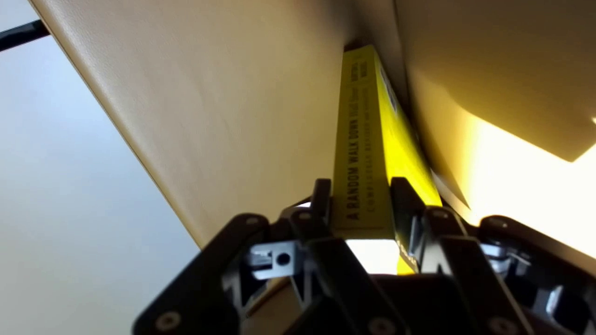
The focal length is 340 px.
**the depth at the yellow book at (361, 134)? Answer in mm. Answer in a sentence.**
That's 200 millimetres.

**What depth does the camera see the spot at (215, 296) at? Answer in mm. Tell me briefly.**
88 millimetres, roughly.

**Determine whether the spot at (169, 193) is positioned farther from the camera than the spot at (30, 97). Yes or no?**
No.

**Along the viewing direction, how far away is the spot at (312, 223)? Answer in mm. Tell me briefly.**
122 millimetres or so.

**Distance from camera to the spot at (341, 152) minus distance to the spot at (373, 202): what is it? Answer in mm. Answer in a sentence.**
The spot at (341, 152) is farther by 34 millimetres.

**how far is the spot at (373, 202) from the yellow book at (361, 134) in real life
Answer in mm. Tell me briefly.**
Somewhere around 57 millimetres.

